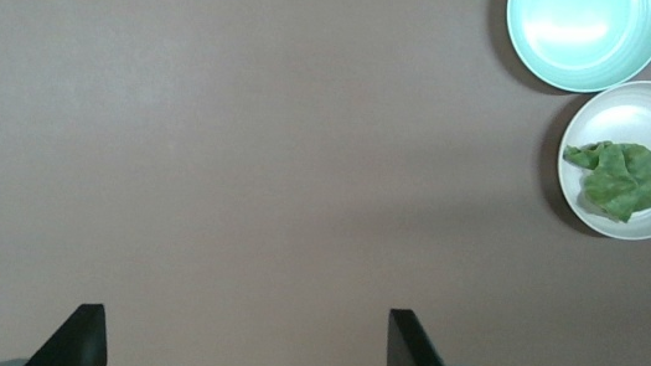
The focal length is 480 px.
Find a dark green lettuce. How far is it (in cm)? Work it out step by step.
Location: (625, 183)
Edges: (601, 141), (641, 210)
Size in the image = √((641 - 601)² + (210 - 141)²) = 80 px
Physical size ≈ 9.7 cm
Depth = focal length × physical size / size in the image = 480 × 9.7 / 80 = 58.2 cm
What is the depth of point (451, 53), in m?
0.600
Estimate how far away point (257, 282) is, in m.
0.627
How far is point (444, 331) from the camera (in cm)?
63.5
